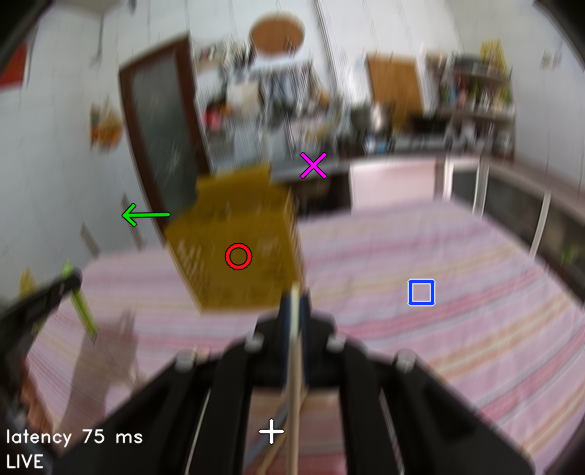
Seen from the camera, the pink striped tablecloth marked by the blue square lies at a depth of 0.247 m.
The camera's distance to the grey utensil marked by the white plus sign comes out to 0.141 m.
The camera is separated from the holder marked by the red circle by 0.248 m.
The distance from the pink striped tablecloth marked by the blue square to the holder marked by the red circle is 0.228 m.
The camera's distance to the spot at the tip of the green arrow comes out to 1.504 m.
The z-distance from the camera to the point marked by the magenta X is 1.023 m.
